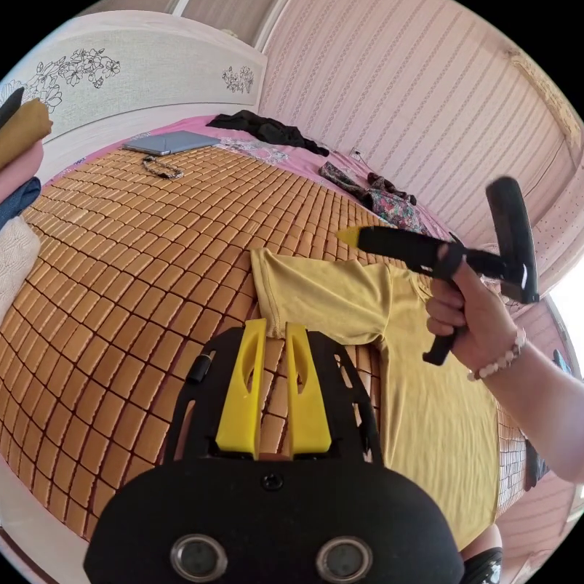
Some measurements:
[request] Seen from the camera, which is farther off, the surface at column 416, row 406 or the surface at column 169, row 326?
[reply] the surface at column 416, row 406
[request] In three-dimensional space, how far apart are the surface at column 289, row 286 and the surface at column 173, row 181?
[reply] 32.8cm
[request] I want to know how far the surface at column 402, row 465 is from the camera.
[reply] 16.8cm
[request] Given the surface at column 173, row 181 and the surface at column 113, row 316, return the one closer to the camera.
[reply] the surface at column 113, row 316
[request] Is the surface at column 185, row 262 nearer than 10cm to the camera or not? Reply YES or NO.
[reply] NO
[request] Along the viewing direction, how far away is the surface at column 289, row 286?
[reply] 27.2cm
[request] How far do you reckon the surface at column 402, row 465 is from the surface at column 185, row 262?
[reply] 37.0cm
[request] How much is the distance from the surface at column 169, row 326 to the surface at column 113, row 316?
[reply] 6.5cm
